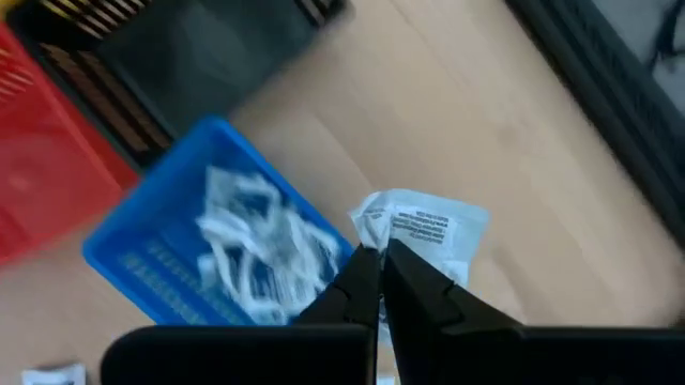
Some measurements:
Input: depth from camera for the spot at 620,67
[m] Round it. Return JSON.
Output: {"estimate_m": 0.25}
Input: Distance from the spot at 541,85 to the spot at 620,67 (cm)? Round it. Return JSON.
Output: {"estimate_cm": 6}
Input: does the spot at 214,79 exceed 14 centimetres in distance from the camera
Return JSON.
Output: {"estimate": true}
